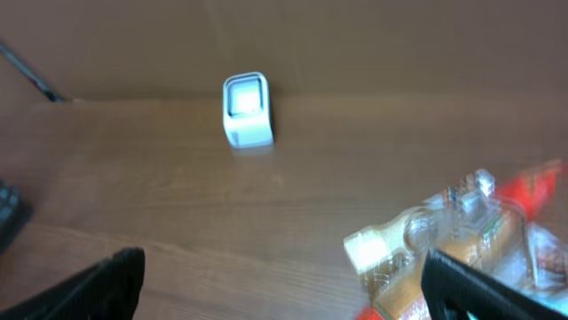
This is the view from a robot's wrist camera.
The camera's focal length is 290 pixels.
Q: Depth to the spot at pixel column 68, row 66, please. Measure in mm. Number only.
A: 792
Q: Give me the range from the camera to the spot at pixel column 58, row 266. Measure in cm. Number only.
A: 50.7
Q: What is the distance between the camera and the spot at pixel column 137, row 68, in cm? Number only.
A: 73.4
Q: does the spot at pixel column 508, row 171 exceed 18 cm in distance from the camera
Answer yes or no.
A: yes
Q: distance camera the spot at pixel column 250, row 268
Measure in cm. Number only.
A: 43.1
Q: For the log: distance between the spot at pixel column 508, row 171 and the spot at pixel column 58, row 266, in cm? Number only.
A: 76.9
